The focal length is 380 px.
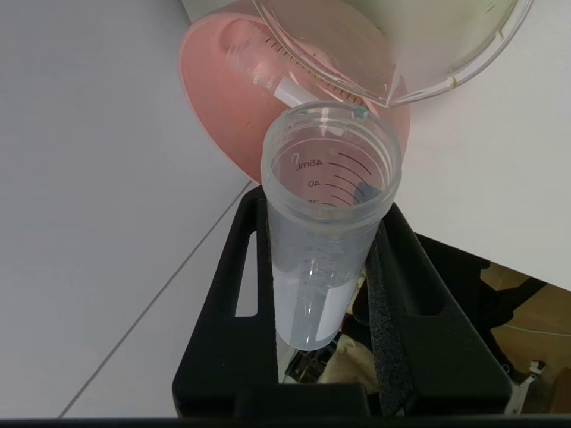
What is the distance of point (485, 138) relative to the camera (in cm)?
24.7

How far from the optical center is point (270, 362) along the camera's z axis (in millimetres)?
71

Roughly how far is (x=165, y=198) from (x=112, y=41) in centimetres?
14.2

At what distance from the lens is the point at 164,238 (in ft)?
1.238

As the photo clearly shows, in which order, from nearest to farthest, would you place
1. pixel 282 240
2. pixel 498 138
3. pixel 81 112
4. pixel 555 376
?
pixel 282 240
pixel 498 138
pixel 81 112
pixel 555 376

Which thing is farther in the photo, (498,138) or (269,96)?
(269,96)

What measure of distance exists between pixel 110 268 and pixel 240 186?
0.559 feet

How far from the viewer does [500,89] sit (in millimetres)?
216

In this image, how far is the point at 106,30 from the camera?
0.261 metres

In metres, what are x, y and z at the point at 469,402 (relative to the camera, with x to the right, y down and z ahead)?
(0.030, 0.031, 0.063)

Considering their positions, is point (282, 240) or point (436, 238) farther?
point (436, 238)

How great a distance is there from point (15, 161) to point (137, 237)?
0.125m

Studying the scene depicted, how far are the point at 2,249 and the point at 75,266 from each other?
0.191 feet

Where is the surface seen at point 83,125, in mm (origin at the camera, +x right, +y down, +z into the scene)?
(-144, -64, 272)

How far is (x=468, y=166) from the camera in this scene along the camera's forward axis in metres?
0.274

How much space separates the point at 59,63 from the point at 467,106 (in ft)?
0.856

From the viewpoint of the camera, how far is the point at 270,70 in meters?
0.268

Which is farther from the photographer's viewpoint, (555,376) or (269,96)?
(555,376)

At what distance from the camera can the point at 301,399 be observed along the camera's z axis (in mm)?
62

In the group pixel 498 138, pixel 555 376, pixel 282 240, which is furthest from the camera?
pixel 555 376

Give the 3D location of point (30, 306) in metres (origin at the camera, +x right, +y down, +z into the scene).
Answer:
(-0.193, 0.070, 0.288)

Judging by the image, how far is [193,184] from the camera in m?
0.384

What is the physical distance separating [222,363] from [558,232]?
0.946 feet
